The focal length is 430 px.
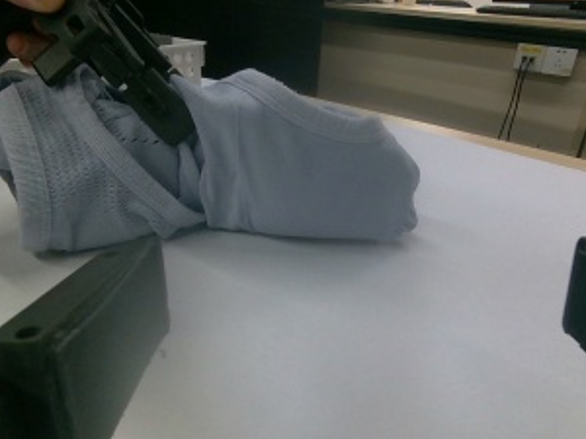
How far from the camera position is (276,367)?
19.0 centimetres

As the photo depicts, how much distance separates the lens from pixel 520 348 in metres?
0.195

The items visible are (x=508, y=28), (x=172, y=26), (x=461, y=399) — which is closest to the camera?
(x=461, y=399)

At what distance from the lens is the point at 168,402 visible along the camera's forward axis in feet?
0.579

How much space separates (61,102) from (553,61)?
1414 mm

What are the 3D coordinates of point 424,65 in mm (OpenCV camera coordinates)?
(473, -551, 1486)

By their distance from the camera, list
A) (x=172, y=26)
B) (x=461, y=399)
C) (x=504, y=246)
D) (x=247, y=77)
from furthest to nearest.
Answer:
(x=172, y=26), (x=504, y=246), (x=247, y=77), (x=461, y=399)

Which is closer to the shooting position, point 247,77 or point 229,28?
point 247,77

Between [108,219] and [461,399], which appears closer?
[461,399]

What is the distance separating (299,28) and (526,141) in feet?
2.737

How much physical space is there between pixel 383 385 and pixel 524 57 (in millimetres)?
1422

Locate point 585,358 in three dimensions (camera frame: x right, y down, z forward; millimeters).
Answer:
(138, 66, 188)

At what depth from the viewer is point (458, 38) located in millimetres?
1379

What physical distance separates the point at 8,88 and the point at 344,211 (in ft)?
0.642

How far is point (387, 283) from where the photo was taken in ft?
0.788

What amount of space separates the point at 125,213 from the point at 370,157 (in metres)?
0.145

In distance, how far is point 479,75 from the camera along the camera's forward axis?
138.2 centimetres

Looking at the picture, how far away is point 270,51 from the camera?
1273 millimetres

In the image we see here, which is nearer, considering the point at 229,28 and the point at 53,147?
the point at 53,147

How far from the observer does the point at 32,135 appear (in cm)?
23.4

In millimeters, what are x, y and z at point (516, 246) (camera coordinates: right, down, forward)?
(149, 18, 271)

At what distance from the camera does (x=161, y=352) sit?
20.0cm

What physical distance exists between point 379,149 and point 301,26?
124.0 cm
